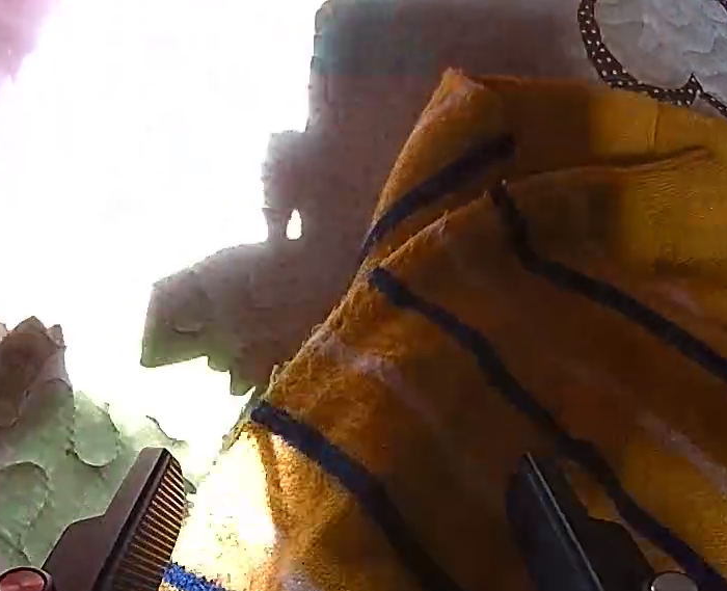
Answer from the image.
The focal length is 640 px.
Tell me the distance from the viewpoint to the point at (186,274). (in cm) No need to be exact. 18 centimetres
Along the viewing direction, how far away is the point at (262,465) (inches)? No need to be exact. 5 inches
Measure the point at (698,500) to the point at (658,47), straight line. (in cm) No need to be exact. 19 centimetres
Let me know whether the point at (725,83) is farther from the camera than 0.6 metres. No
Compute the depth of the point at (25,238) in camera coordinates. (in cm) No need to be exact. 18 centimetres
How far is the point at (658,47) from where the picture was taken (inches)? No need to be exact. 9 inches
